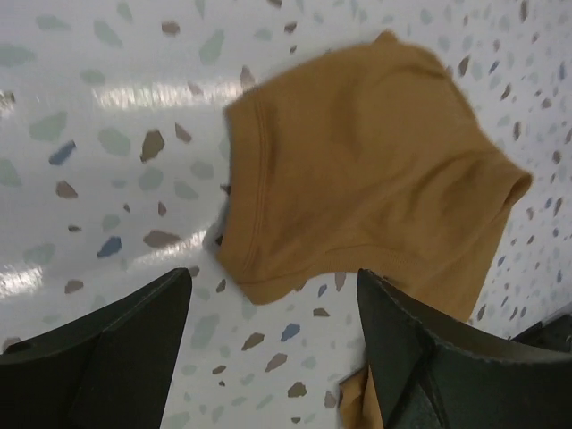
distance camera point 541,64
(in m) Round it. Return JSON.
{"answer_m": 0.38}
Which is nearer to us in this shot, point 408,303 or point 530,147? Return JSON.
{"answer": "point 408,303"}
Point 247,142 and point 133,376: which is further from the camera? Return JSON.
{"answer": "point 247,142"}
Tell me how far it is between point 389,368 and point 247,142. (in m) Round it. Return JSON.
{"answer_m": 0.17}
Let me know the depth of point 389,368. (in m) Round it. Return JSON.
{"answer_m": 0.10}
